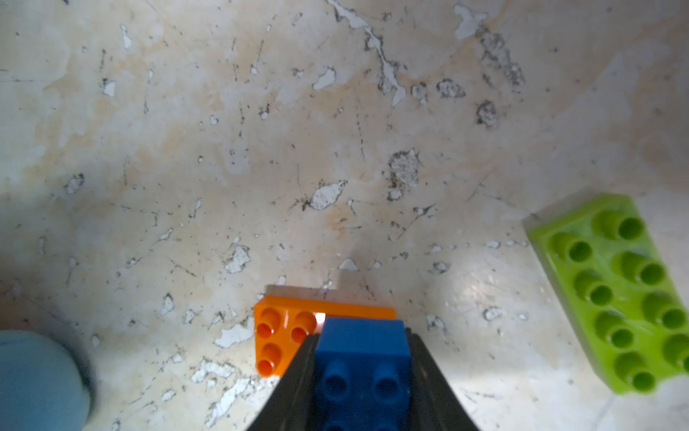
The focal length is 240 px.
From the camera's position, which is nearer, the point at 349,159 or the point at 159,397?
the point at 349,159

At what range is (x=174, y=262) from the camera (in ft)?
0.406

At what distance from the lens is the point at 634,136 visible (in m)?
0.087

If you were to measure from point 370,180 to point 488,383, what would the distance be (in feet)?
0.318

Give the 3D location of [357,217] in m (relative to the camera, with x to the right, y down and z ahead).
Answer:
(0.002, 0.003, 0.106)

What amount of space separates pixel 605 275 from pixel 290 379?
11.1 centimetres

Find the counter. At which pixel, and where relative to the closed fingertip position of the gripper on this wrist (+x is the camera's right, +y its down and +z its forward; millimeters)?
[223,149], offset (-61, -77, 17)

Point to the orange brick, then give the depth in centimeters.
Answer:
(277, 331), 11.1 centimeters

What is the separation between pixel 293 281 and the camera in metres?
0.114

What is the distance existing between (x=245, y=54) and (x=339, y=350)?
0.116 meters

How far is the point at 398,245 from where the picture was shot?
10.5 centimetres

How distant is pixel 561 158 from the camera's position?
92mm

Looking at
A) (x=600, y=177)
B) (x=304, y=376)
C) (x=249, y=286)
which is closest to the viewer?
(x=304, y=376)

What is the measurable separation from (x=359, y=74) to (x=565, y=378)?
14.6 cm

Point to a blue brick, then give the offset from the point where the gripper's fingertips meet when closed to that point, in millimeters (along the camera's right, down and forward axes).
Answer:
[363, 358], offset (2, -9, -22)

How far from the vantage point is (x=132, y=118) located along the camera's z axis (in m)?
0.117

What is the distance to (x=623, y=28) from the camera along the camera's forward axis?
84mm

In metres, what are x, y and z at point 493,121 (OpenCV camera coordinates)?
(0.054, -0.032, 0.094)

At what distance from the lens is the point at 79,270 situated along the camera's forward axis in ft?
0.439

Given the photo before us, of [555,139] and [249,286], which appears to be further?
[249,286]

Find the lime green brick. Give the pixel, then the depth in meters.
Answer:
[615, 291], 0.082 meters
